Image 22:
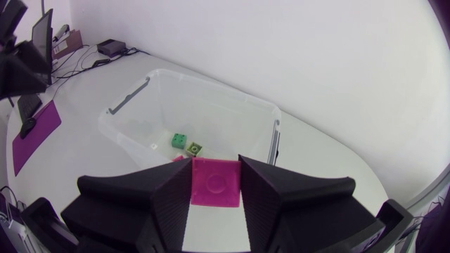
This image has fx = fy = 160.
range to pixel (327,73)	40.1 centimeters
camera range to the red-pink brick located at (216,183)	9.4 centimeters
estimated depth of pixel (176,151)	39.2 centimeters
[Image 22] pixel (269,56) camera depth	48.3 centimeters
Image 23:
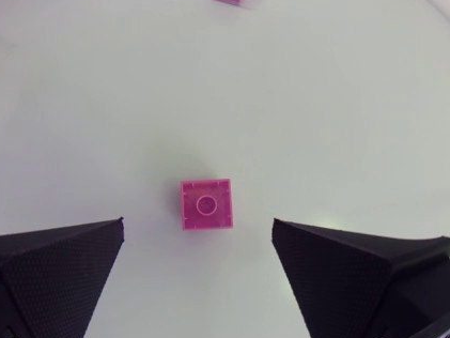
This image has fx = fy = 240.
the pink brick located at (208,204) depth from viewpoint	15.5 centimeters
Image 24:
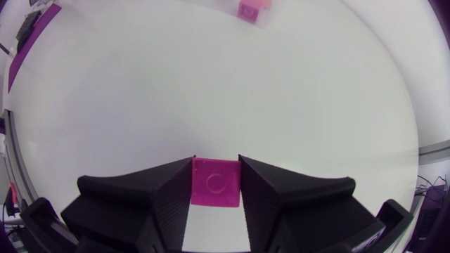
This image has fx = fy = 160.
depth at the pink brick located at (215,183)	9.3 centimeters
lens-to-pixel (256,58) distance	19.3 centimeters
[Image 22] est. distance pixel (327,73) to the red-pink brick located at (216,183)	49.6 centimeters
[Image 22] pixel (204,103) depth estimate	33.7 centimeters
